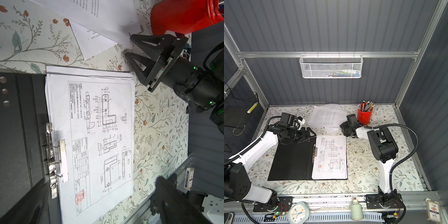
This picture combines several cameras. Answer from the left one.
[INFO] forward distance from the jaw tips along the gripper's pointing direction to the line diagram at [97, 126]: 169 millimeters.
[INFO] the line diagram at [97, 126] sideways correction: 7 millimeters to the left.
